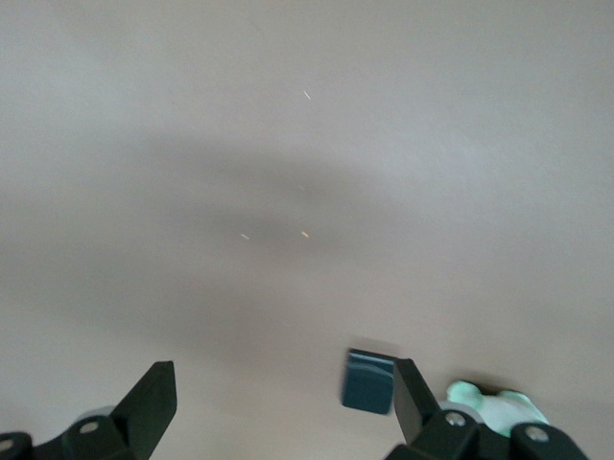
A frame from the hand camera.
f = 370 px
From where this photo was taken, how far away is pixel (x=570, y=92) (m)?
0.42
How far does the camera sit from the phone located at (x=367, y=379) (m)?
0.51
I want to know how far pixel (x=538, y=274) is from the camera. I need it in m.
0.46
Could you work out the distance between pixel (x=325, y=296) and the phone located at (x=367, y=379) (m)?
0.13
Quick one: depth of pixel (x=325, y=296) (m)?
0.51
